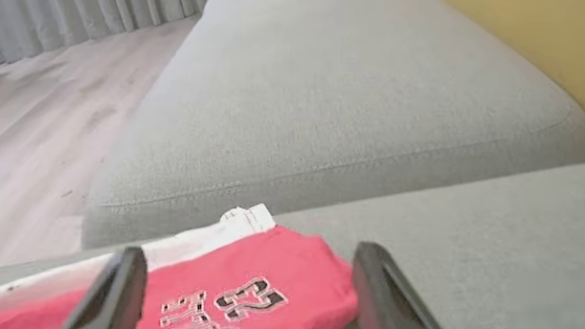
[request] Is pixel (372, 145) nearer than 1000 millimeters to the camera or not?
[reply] yes
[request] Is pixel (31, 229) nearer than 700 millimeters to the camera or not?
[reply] no
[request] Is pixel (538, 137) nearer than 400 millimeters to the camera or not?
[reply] no
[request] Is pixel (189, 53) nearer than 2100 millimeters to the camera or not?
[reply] yes
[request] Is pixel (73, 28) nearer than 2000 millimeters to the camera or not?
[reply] no
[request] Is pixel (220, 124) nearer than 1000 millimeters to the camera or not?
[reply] yes
